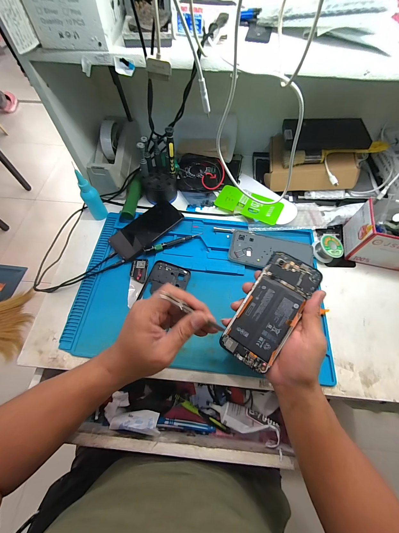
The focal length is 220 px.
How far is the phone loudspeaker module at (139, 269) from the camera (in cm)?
45.3
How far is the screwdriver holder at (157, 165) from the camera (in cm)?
49.2
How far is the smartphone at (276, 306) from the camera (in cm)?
31.3
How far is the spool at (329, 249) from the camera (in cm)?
46.5
